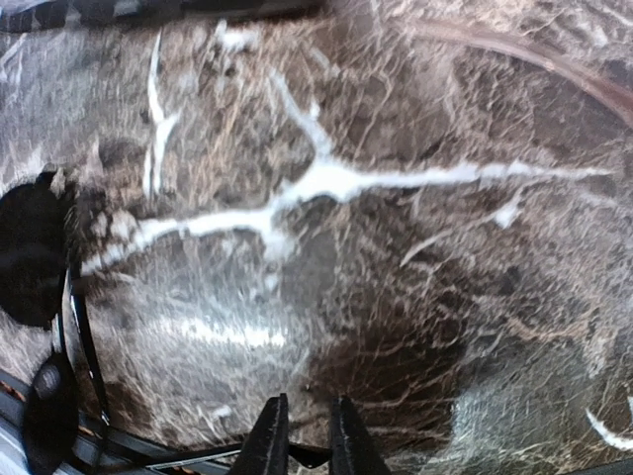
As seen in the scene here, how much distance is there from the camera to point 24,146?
0.14 metres

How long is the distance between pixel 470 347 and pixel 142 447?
0.15m

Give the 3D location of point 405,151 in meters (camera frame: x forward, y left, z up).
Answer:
(0.100, -0.030, 0.027)

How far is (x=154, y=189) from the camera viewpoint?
0.12m

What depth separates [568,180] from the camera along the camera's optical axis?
0.09 meters

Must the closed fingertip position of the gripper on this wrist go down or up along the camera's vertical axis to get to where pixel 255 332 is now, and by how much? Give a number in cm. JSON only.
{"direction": "up", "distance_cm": 2.0}

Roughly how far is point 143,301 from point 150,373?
1.21 inches

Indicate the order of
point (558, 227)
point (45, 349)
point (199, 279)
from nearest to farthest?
1. point (558, 227)
2. point (199, 279)
3. point (45, 349)

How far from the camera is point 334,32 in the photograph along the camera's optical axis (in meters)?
0.10

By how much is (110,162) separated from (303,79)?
0.283ft

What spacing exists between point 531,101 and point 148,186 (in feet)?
0.46

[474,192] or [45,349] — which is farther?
[45,349]

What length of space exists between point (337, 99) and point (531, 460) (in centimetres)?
15.1

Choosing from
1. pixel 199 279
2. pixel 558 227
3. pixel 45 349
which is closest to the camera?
pixel 558 227

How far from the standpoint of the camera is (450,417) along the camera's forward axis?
9.8 cm

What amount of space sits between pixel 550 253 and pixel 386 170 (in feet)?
0.20

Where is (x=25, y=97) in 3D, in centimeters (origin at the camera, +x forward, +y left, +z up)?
(14.2, 16.8, 8.4)

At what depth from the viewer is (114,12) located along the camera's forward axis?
0.412 feet

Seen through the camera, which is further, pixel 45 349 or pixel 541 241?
pixel 45 349

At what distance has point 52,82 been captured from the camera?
135 mm

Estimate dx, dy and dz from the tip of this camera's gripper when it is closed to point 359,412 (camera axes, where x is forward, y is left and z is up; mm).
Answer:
(11, -17, -7)

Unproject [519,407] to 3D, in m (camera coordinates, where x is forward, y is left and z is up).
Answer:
(0.092, -0.074, -0.059)

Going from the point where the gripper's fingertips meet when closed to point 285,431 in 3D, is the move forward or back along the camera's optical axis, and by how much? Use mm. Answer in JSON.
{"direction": "back", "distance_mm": 18}

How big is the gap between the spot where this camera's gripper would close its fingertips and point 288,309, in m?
0.03

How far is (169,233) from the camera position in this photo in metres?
0.12

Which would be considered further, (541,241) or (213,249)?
(213,249)

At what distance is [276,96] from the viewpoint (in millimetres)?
108
